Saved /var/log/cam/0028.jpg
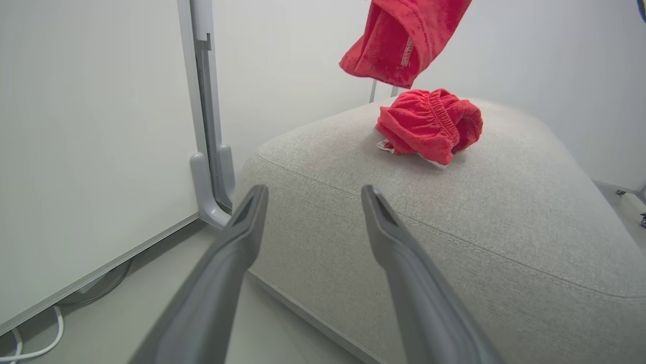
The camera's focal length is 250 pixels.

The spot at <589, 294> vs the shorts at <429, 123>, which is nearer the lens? the spot at <589, 294>
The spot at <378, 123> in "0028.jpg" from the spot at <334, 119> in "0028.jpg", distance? 183 mm
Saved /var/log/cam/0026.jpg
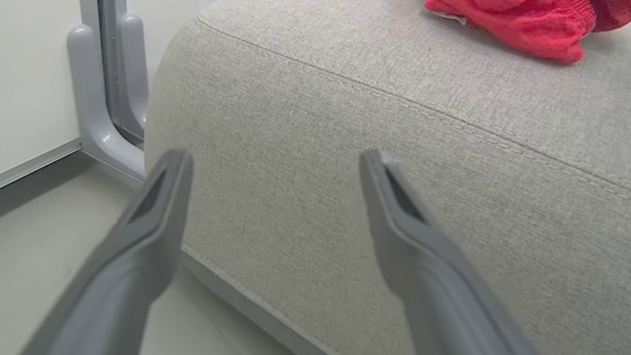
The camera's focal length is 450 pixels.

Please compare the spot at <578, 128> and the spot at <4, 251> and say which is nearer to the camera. the spot at <578, 128>
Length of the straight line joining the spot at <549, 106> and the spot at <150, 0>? 570 mm
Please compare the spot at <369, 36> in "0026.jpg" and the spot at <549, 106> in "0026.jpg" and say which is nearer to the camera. the spot at <549, 106> in "0026.jpg"
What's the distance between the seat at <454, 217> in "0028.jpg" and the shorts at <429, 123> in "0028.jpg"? 124 mm
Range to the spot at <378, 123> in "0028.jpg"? 354 mm
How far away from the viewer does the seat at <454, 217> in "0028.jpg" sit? 268 mm
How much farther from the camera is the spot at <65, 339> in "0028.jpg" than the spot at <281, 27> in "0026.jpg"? 88 mm
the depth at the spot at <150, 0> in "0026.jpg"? 624 mm
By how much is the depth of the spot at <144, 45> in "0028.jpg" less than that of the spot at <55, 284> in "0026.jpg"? 89 mm
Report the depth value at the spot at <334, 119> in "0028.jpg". 523 mm
